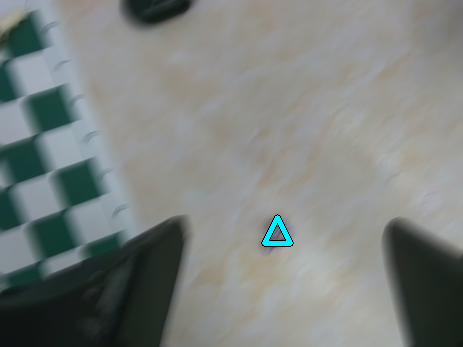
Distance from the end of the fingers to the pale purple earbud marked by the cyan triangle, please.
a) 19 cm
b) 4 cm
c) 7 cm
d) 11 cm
a)

